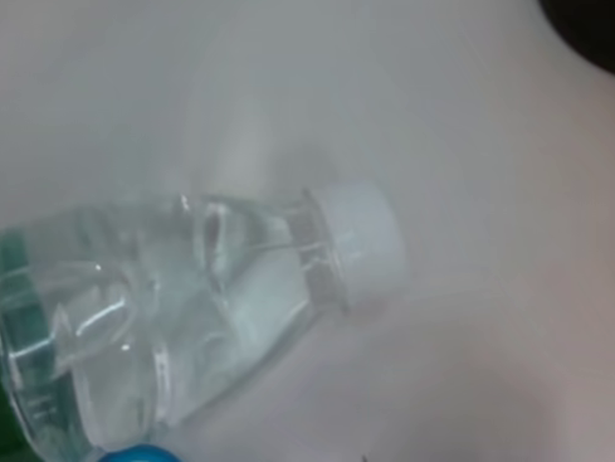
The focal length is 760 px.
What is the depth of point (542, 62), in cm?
23.9
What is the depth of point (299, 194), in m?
0.23
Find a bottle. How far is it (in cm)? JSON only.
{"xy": [66, 336], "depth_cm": 17.3}
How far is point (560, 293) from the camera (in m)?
0.22
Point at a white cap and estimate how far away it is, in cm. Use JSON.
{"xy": [356, 210], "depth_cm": 22.8}
